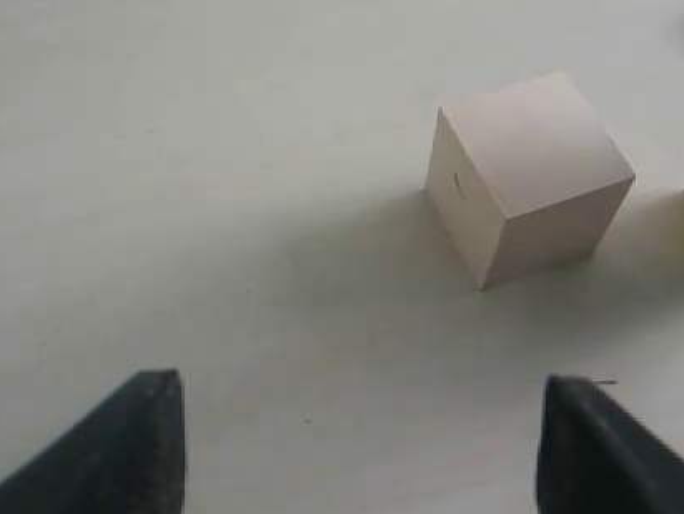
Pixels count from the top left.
Q1. Between the point at (573, 504) and the large pale wooden cube at (528, 178), how much farther out is the latter? Answer in a sentence.
A1. The extra depth of the large pale wooden cube at (528, 178) over the point at (573, 504) is 31.7 cm.

Q2. What's the z-distance of the point at (609, 93) from the camera? Answer in a sentence.
A2. The camera is separated from the point at (609, 93) by 55.9 cm.

Q3. Need to know the nearer one: the point at (636, 400) or the point at (638, 112). Answer in a sentence.
A3. For the point at (636, 400) versus the point at (638, 112), closer to the camera is the point at (636, 400).

Q4. What's the distance to the point at (616, 205) from the camera position? Answer in a sentence.
A4. The distance between the lens and the point at (616, 205) is 44.7 cm.

